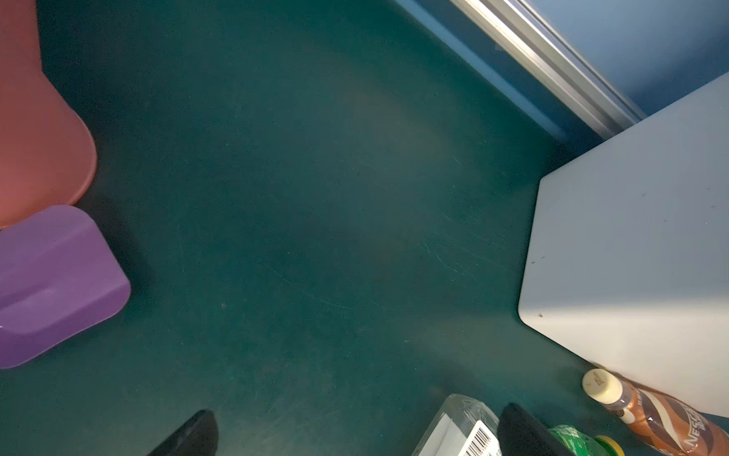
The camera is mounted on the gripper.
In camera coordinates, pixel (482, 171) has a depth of 340 mm.
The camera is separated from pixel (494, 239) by 320 mm.
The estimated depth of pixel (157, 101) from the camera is 223 mm.
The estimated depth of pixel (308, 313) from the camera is 221 mm.
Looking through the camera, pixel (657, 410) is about 287 mm away.
